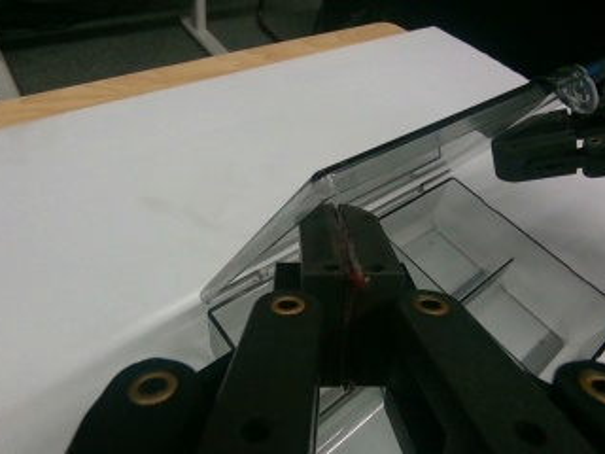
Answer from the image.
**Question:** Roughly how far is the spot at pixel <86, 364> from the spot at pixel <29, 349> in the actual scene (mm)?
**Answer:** 30

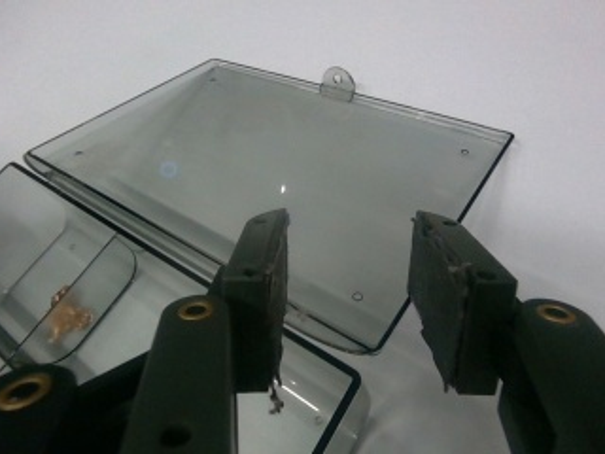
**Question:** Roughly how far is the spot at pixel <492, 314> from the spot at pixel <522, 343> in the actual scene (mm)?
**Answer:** 8

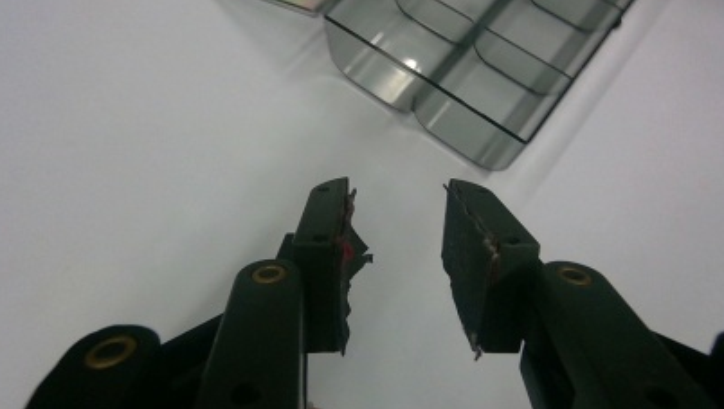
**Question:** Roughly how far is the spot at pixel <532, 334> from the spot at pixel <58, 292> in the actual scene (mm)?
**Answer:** 237

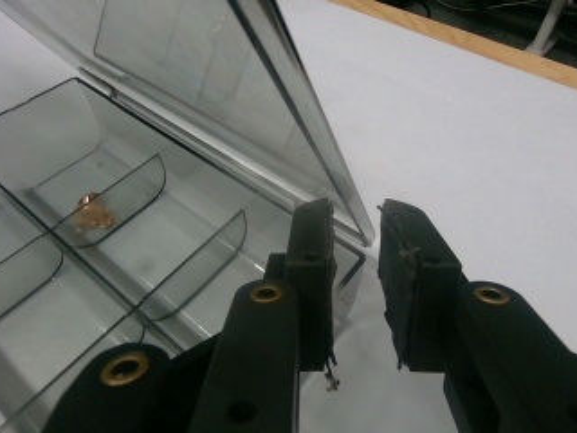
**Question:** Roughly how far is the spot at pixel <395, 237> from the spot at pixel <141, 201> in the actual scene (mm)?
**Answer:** 159

